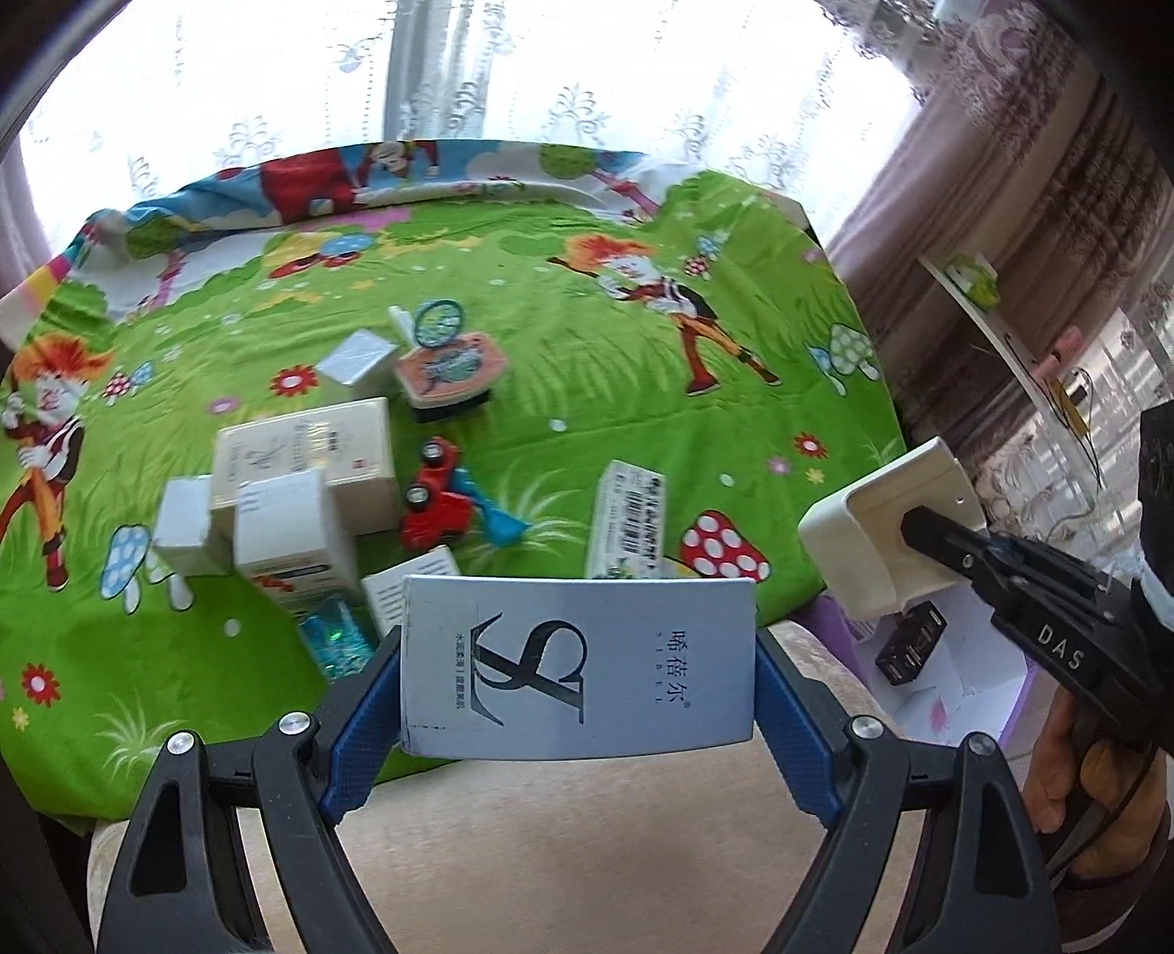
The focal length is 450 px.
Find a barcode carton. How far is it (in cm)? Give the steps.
Position in the image: (628, 514)
Edge pixels: (592, 519), (665, 519)
Span in the image = 665 - 592 = 73 px
Real span ≈ 4.1 cm
Distance = focal length * real span / span in the image = 450 * 4.1 / 73 = 25.3 cm
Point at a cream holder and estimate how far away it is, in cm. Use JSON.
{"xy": [888, 536], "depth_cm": 16.6}
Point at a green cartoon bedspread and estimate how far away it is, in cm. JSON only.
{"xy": [624, 382], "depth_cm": 32.8}
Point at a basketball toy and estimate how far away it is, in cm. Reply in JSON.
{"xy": [448, 368], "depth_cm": 25.9}
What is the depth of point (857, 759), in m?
0.060
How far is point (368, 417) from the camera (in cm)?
20.3
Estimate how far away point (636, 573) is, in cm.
22.4
